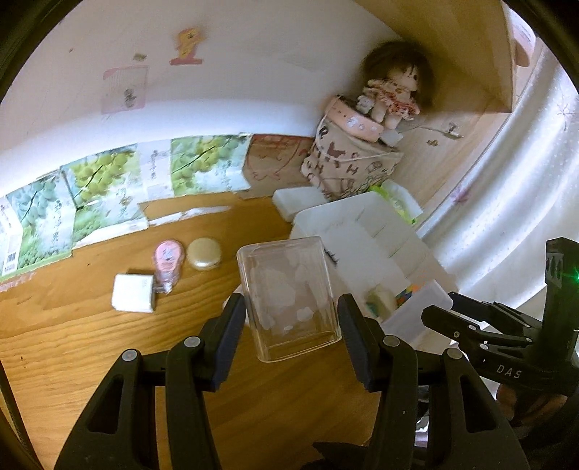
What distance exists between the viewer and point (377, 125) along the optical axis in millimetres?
390

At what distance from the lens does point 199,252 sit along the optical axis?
305mm

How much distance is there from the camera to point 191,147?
13.52 inches

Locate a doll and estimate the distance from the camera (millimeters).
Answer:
(393,94), 347 millimeters

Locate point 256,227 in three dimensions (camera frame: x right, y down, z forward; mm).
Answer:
(-59, -25, 389)

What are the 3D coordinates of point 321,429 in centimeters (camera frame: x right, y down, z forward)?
(4.2, 24.8, 21.4)

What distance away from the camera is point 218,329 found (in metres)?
0.08

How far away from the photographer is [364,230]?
1.587 ft

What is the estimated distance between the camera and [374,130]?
0.39 meters

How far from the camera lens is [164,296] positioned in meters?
0.26

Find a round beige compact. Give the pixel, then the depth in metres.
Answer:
(203, 253), 0.307 metres

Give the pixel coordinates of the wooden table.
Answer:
(91, 325)

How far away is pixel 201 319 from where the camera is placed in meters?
0.26

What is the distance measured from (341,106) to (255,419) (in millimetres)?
539

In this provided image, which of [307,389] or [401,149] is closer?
[307,389]

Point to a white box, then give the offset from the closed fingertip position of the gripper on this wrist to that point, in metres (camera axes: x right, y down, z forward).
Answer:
(133, 297), offset (-0.193, 0.034, 0.088)

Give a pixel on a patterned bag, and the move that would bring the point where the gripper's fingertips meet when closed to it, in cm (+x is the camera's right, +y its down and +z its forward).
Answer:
[351,168], offset (12.5, -18.3, 29.2)

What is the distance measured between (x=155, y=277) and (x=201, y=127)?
25.5 cm

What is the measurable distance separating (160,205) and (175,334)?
22.9 centimetres

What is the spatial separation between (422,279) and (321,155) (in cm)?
34.6

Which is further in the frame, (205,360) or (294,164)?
(294,164)

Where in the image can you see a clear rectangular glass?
[290, 300]

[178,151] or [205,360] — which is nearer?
[205,360]
